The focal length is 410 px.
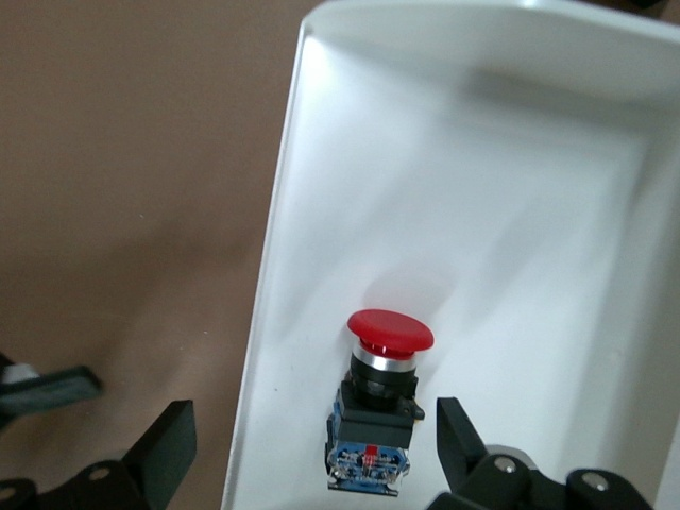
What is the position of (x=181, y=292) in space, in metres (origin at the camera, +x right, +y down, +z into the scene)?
(-0.135, 0.030, 0.344)

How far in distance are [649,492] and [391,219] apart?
0.178 meters

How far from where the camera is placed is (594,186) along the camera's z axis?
0.671 ft

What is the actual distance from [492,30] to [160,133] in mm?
260

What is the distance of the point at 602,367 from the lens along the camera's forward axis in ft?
0.700

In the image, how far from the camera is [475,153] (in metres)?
0.197

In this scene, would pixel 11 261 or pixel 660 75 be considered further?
pixel 11 261

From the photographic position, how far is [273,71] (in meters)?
0.321

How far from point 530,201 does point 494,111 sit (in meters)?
0.048

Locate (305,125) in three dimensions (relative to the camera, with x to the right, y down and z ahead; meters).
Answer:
(-0.017, -0.060, 0.187)

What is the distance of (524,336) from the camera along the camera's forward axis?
212 mm

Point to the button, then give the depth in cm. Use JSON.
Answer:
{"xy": [384, 394], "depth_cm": 17.6}

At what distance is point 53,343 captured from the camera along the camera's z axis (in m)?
0.344

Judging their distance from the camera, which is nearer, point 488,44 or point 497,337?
point 488,44

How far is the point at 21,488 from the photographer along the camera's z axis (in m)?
0.097

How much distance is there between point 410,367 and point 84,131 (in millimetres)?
307

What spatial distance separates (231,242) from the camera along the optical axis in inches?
13.41

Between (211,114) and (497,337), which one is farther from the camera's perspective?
(211,114)
